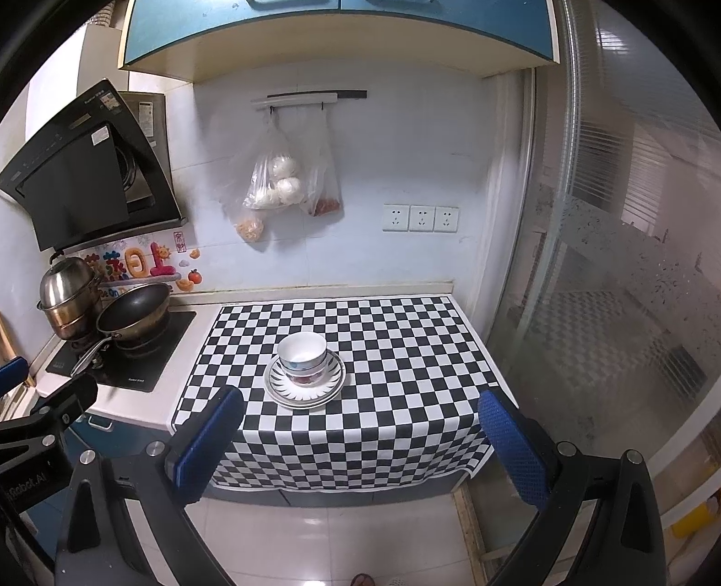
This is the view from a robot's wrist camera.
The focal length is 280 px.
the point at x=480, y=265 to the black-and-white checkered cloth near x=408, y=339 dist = 0.380 meters
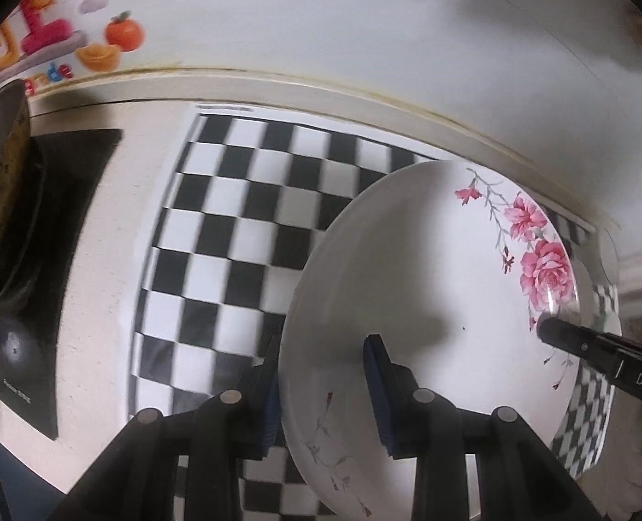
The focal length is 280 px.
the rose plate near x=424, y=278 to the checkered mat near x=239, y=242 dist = 0.205 meters
